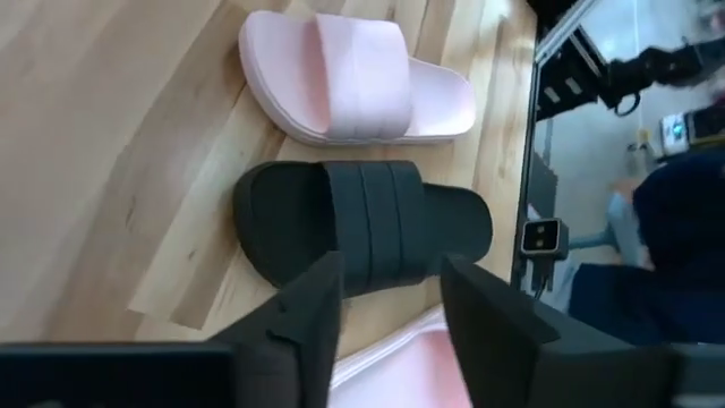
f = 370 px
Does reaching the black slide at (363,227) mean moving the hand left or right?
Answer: Left
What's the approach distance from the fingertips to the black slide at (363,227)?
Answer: 141 mm
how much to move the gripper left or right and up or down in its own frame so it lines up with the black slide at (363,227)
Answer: Left by 12 mm, then down by 46 mm
